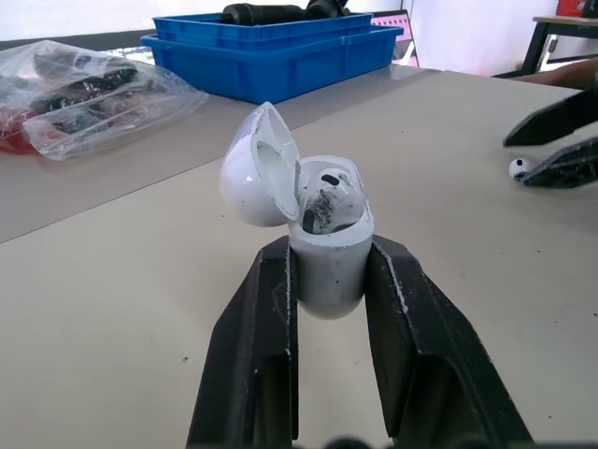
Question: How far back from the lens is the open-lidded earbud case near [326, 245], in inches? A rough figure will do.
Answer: 3in

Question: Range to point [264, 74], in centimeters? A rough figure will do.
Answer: 41cm

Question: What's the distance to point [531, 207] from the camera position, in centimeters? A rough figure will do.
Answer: 24cm

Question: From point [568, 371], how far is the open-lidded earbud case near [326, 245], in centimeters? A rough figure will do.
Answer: 12cm

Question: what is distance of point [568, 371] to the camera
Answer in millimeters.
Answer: 137mm

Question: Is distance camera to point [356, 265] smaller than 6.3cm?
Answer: no

